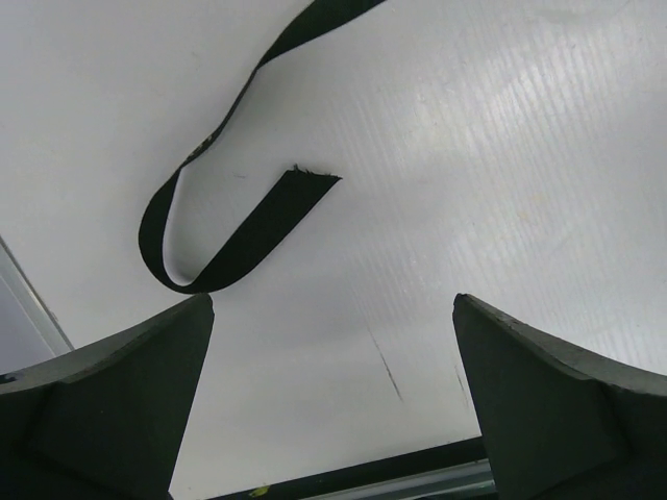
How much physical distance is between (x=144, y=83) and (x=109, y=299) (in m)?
0.143

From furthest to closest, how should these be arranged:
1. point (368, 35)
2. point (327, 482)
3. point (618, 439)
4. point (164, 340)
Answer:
1. point (327, 482)
2. point (368, 35)
3. point (164, 340)
4. point (618, 439)

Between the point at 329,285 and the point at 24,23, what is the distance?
8.84 inches

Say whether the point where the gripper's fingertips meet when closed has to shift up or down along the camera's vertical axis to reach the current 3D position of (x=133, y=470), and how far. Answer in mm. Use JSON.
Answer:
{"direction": "down", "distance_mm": 32}

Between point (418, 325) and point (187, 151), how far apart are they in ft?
0.566

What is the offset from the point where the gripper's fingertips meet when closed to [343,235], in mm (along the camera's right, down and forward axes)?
(6, -29, 91)

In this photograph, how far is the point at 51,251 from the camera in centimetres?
26.9

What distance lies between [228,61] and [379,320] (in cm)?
17.1

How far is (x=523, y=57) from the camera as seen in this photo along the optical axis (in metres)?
0.199

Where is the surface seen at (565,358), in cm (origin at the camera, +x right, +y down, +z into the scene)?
(4.9, 2.2, 8.6)

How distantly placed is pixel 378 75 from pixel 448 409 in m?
0.211

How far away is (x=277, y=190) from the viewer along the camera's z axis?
235mm

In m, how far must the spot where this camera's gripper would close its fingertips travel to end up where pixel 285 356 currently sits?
0.136

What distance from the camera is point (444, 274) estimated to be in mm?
240

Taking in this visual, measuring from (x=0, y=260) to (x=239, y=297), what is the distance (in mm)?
170

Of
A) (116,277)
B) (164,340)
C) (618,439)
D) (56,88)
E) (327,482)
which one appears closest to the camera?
(618,439)

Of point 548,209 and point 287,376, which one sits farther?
point 287,376

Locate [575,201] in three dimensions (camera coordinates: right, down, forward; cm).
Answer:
(12.9, -2.9, 21.8)

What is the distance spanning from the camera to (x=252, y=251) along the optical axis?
0.248 meters

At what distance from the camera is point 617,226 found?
0.719 feet

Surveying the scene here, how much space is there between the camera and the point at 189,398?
12.8cm

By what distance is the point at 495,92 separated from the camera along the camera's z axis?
0.674 feet

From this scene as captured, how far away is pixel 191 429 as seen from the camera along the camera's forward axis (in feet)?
0.995

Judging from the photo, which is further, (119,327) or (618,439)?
(119,327)

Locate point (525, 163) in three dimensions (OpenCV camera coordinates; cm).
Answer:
(10.0, -4.9, 21.4)

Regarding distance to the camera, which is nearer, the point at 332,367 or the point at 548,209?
the point at 548,209

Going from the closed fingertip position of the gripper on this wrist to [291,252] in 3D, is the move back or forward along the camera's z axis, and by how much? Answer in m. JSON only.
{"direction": "forward", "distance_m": 0.098}
